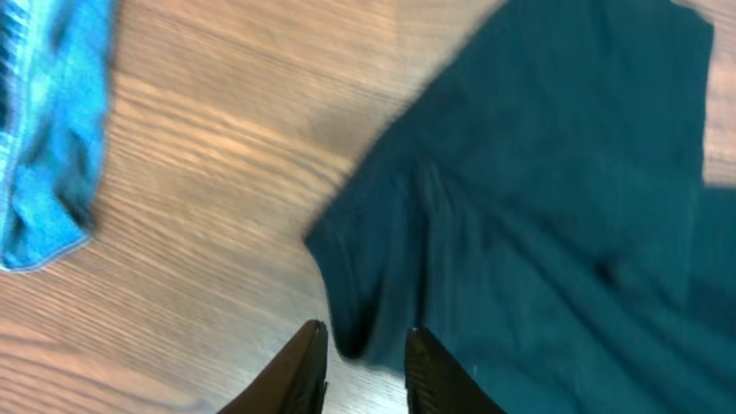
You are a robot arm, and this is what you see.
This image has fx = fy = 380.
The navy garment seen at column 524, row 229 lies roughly 0.140m from the fingertips.
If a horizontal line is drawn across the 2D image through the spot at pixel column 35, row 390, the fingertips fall above it.
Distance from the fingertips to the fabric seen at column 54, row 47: 0.219m.
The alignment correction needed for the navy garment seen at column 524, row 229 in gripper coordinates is 0.086m to the right and 0.028m down.
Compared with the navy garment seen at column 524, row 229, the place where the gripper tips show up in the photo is lower.
